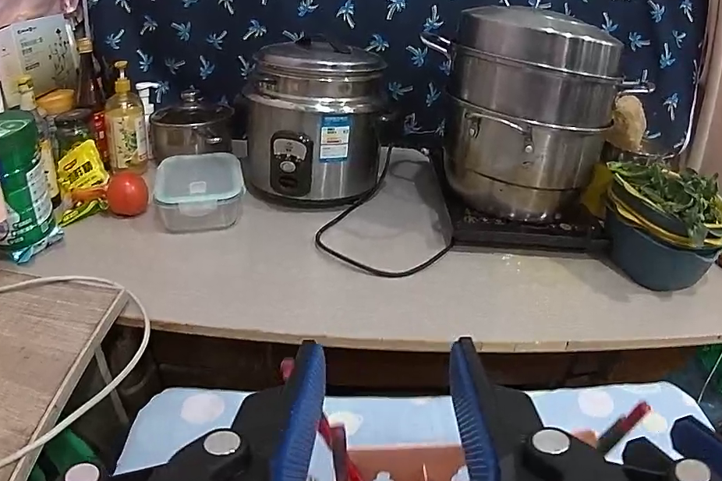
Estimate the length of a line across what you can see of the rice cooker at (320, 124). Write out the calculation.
Real size ≈ 22.7 cm
Endpoints: (245, 124), (379, 124)
Size in pixels = 379 - 245 = 134 px
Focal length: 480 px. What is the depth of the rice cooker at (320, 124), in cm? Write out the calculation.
Depth = focal length · real size / size in pixels = 480 · 22.7 / 134 = 81.3 cm
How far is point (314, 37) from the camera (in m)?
0.932
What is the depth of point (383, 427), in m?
0.475
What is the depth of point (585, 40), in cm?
59.9
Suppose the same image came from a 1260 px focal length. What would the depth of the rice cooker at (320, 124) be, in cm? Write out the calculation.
Depth = focal length · real size / size in pixels = 1260 · 22.7 / 134 = 213.4 cm
